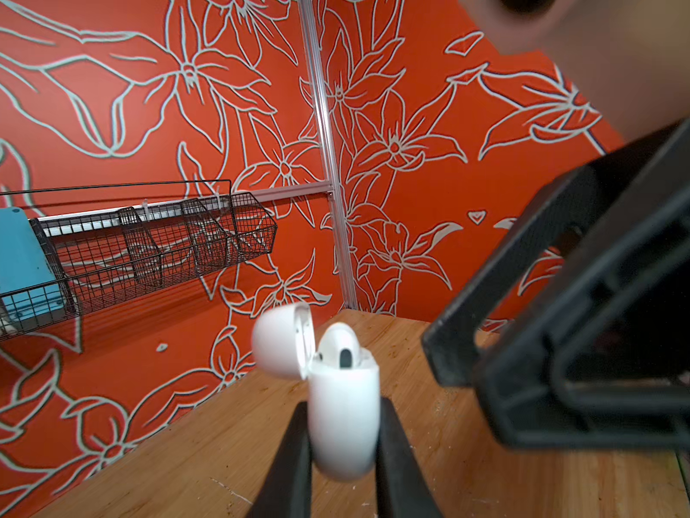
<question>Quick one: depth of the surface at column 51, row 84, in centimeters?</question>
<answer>45.2 cm</answer>
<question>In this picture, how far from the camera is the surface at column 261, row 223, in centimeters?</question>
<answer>75.4 cm</answer>
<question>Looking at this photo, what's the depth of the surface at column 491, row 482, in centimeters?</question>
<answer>37.5 cm</answer>
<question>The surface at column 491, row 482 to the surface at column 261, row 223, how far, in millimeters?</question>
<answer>654 mm</answer>
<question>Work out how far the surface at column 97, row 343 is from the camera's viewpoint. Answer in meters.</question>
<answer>0.517 m</answer>
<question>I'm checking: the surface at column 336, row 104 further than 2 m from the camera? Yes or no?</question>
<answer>No</answer>
